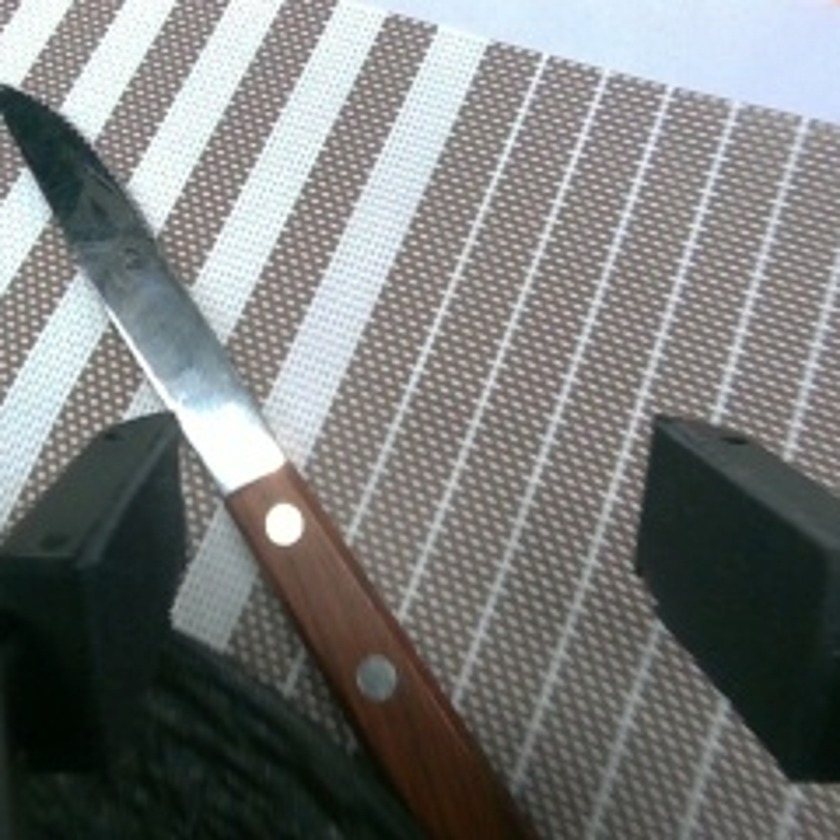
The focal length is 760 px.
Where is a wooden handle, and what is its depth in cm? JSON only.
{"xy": [407, 726], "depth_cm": 11.3}
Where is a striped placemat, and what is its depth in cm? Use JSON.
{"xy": [516, 250], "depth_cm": 14.2}
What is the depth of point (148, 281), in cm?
14.1
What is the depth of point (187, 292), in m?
0.141
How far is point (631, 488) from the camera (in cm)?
12.7
